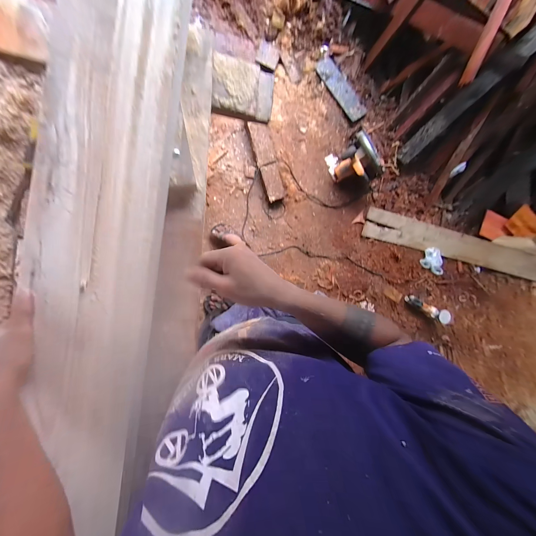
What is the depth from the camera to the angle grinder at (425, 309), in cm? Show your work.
Edges: (404, 297), (452, 321)
Actual size across the line of sight: about 35.5 cm
Size in pixels = sqrt((452 - 404)^2 + (321 - 297)^2) = 54 px
Focal length: about 230 px
Distance = focal length * actual size / size in pixels = 230 * 35.5 / 54 = 151.2 cm
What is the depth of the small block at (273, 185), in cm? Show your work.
Edges: (267, 164), (278, 201)
Actual size across the line of sight: about 22.8 cm
Size in pixels = sqrt((278 - 267)^2 + (201 - 164)^2) = 39 px
Distance = focal length * actual size / size in pixels = 230 * 22.8 / 39 = 134.5 cm
